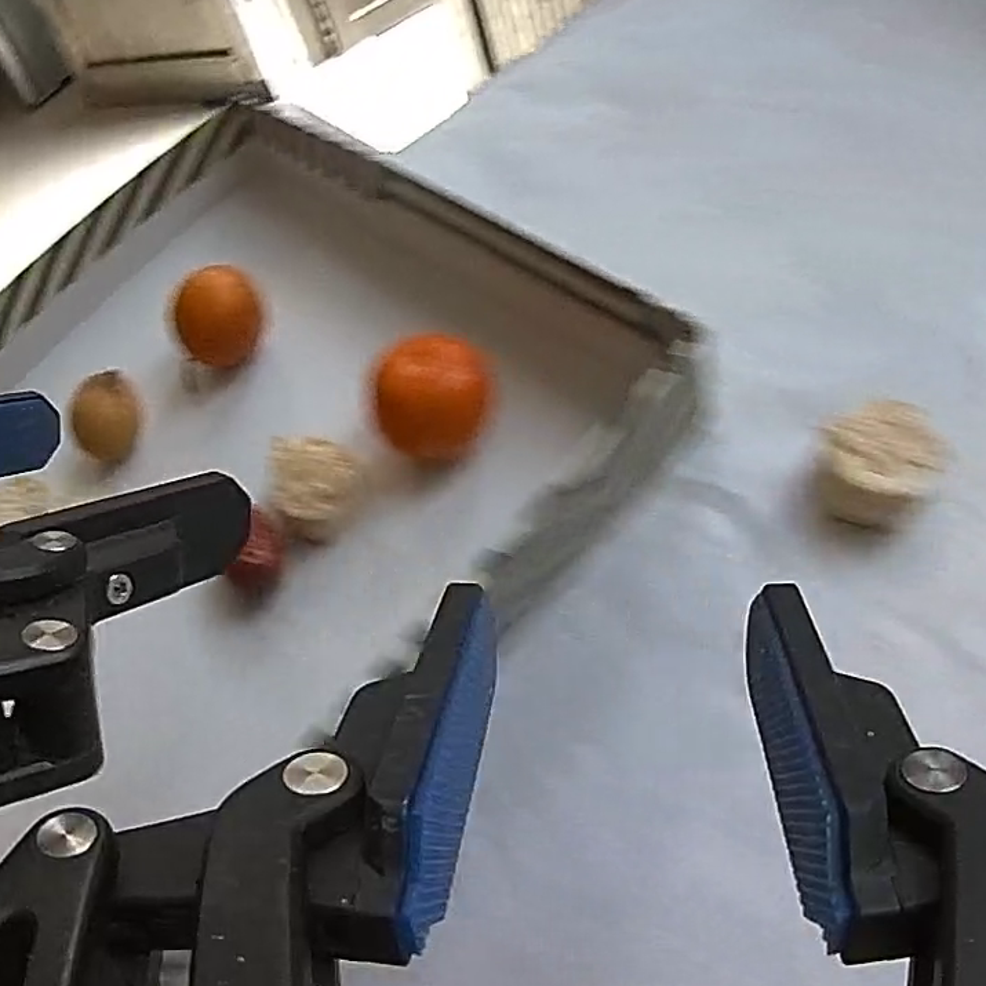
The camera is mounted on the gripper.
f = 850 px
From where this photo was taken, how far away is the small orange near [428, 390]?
207 mm

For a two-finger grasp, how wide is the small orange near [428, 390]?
30 mm

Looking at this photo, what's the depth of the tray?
195 mm

